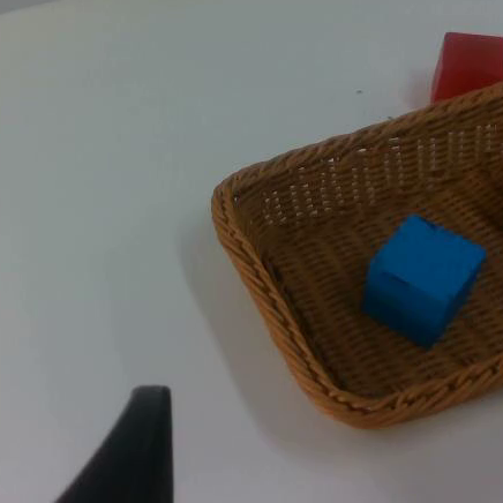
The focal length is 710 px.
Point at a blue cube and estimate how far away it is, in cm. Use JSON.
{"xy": [422, 272], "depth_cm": 41.2}
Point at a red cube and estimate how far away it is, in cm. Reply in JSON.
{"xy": [471, 64], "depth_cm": 55.1}
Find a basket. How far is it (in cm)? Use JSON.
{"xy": [305, 217], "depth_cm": 49.6}
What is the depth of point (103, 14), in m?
0.722
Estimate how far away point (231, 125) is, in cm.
59.9
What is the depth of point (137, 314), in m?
0.479
